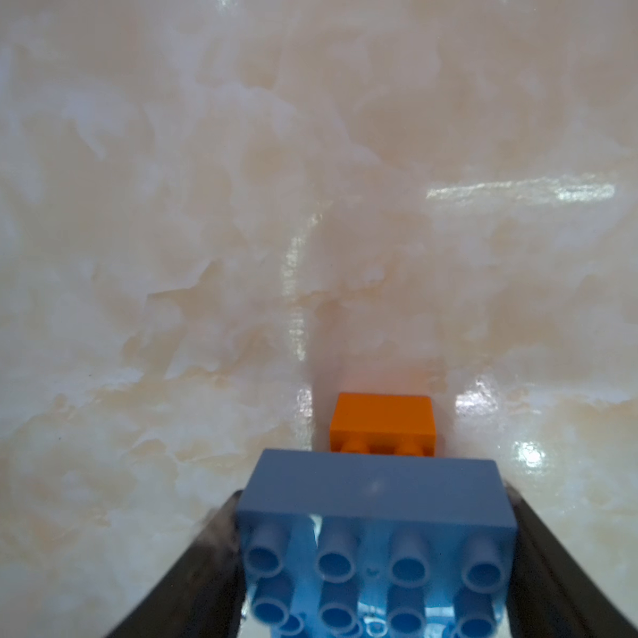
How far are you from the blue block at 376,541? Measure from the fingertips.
2.1cm
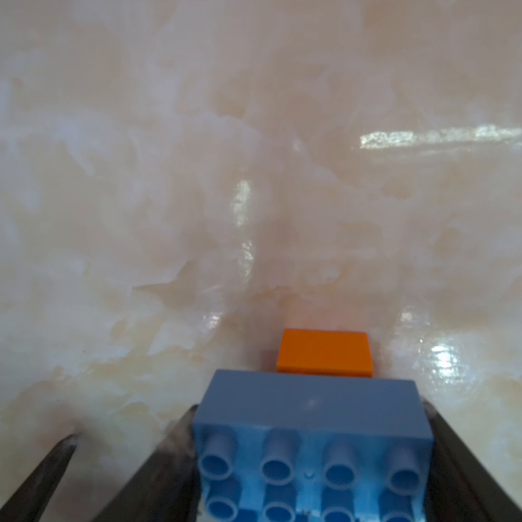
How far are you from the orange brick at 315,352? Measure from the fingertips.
2.2cm
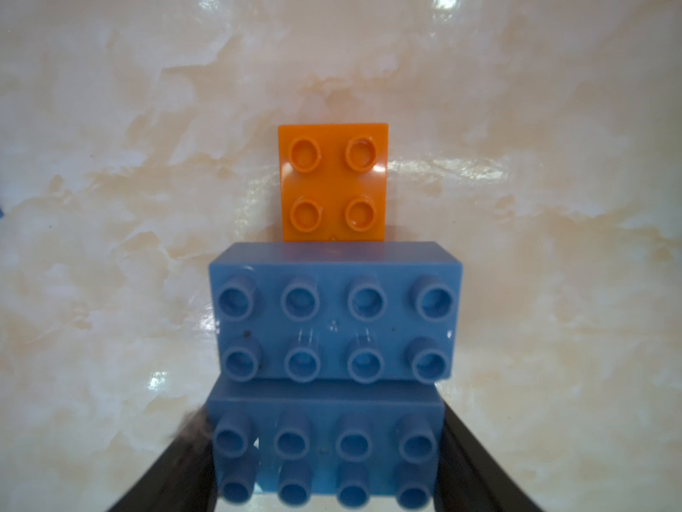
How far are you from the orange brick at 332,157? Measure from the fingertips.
7.7cm
